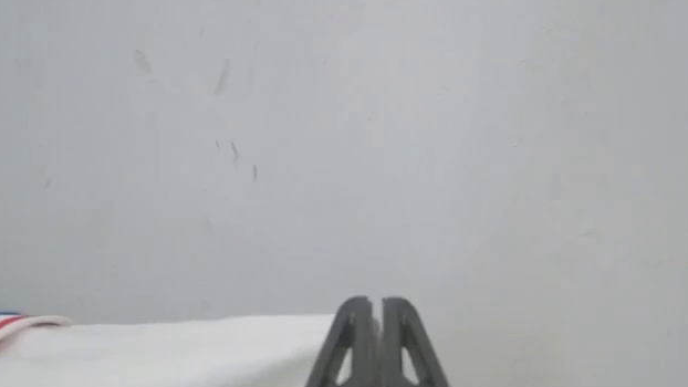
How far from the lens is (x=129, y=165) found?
0.47 m

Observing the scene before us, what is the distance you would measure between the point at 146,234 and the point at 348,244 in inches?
7.22

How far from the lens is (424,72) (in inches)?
15.23

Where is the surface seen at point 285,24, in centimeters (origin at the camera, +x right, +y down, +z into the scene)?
(-4.0, -11.6, 39.4)

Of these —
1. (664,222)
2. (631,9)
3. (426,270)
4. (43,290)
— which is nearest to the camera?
(631,9)

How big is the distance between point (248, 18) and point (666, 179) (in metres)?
0.32

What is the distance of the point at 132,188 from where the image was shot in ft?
1.57

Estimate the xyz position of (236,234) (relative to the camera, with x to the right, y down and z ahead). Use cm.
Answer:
(-9.3, 3.7, 47.7)

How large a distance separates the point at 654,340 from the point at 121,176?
472 millimetres

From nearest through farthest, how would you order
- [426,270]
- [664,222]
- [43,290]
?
[664,222] → [426,270] → [43,290]

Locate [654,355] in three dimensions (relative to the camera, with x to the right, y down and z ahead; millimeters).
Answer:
(267, 139, 443)

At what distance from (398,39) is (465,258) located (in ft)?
0.59

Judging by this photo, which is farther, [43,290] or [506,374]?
[43,290]

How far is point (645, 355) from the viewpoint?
1.461ft

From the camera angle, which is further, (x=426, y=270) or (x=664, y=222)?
(x=426, y=270)

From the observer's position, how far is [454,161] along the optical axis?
409mm

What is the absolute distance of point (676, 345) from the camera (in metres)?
0.43

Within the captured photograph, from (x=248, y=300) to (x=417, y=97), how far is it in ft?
0.81

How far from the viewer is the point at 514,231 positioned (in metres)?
0.42

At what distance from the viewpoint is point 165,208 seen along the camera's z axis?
0.48 meters

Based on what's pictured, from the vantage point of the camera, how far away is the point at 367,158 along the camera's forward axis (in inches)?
16.63

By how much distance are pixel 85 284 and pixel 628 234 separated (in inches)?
19.23
